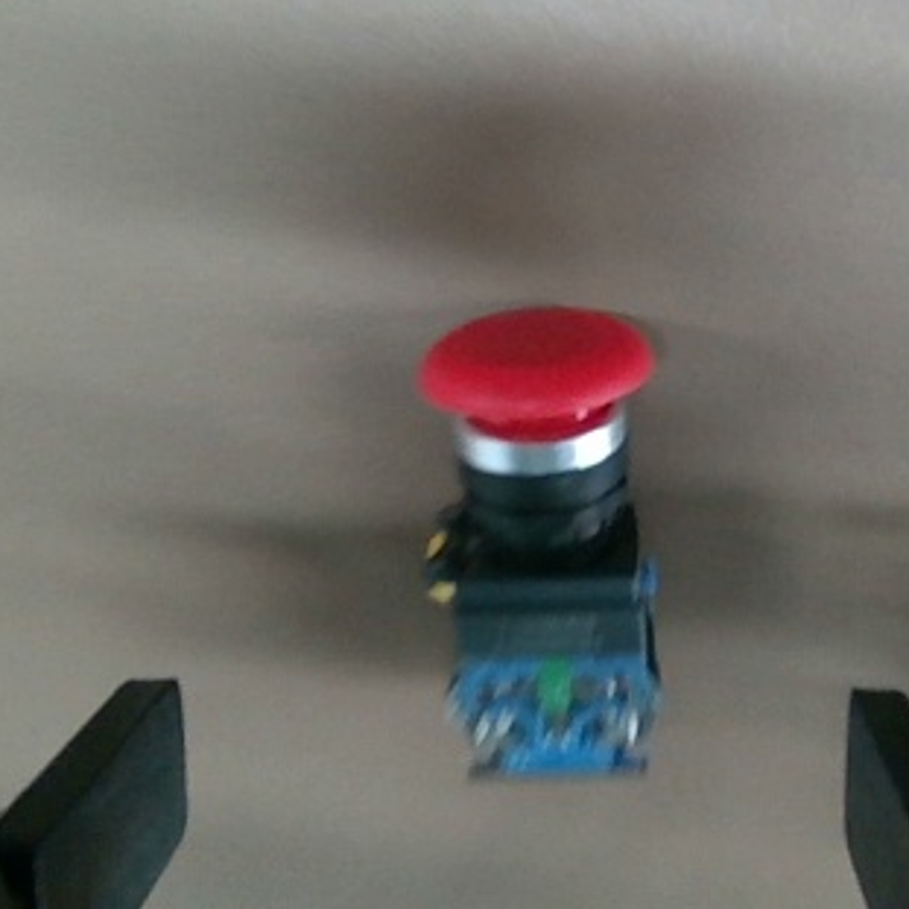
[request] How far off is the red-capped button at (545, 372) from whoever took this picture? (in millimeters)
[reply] 186 mm
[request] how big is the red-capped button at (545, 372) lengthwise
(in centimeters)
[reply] 3.8 cm
